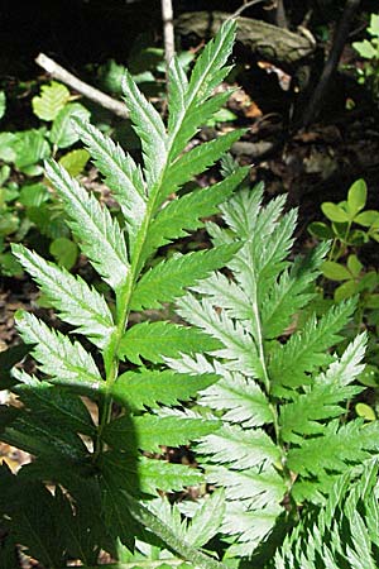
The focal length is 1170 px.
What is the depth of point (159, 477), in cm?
49.3
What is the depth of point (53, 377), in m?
0.503
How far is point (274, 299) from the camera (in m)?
0.566
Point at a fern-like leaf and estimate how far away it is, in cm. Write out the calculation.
Pixel: (92, 228)
Edges: (53, 162), (124, 282)
Size in pixels = √((124 - 53)² + (282 - 162)²) = 139 px
Actual size ≈ 6.0 cm
Depth = focal length · actual size / size in pixels = 1170 · 6.0 / 139 = 50.5 cm
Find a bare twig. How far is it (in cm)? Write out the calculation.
Pixel: (81, 86)
Edges: (36, 58), (128, 115)
Size in pixels = √((128 - 36)² + (115 - 58)²) = 108 px
Actual size ≈ 8.0 cm
Depth = focal length · actual size / size in pixels = 1170 · 8.0 / 108 = 86.7 cm
